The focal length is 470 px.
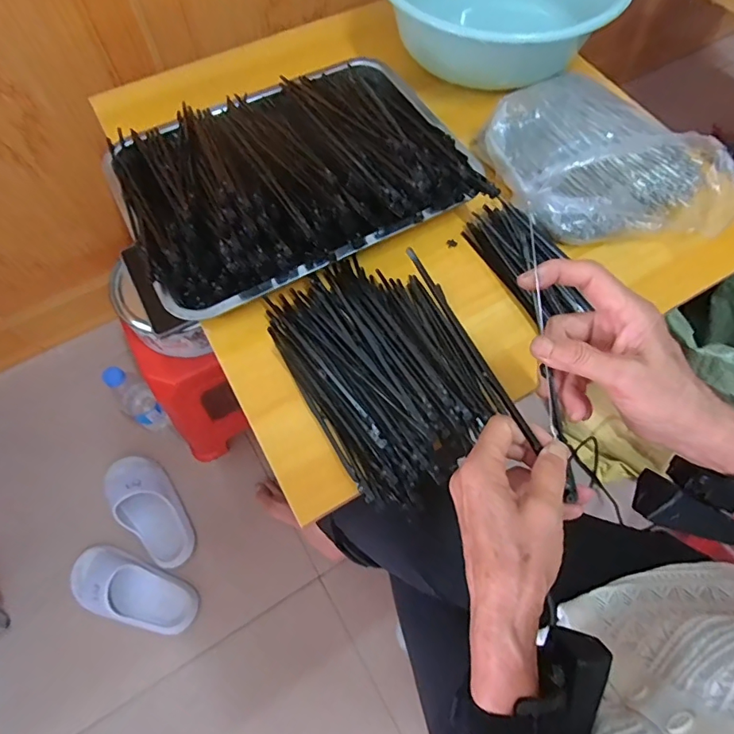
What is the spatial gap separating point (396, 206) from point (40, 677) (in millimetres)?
970

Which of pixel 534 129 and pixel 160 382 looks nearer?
pixel 534 129

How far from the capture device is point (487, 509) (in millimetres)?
263

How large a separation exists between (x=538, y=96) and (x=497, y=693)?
1.873ft

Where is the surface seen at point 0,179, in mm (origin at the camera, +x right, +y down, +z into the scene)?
(-542, -278, 690)

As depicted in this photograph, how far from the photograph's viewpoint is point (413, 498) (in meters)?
0.378

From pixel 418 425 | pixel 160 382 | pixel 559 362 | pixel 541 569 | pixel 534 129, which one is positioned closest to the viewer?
pixel 541 569

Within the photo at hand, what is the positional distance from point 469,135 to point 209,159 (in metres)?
0.301

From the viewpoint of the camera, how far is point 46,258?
0.829m

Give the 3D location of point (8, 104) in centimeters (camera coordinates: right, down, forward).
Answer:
(-47.2, -34.5, 61.4)

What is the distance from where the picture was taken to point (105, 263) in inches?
35.07

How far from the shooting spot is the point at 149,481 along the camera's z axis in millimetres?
859

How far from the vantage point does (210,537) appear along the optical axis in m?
0.938

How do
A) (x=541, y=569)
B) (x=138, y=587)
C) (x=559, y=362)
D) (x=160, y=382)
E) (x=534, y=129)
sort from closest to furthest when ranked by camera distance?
(x=541, y=569) → (x=559, y=362) → (x=534, y=129) → (x=160, y=382) → (x=138, y=587)

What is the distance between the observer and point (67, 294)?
908mm

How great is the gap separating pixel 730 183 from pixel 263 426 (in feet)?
1.805

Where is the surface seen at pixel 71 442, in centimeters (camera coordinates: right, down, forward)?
(-62.7, 15.9, 98.9)

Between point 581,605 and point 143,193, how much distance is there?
21.06 inches

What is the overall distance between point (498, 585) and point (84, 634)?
900 mm

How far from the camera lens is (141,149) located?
0.490 metres

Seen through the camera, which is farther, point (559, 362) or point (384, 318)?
point (384, 318)

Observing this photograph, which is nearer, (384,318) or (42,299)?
(384,318)

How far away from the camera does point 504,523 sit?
25.5 cm
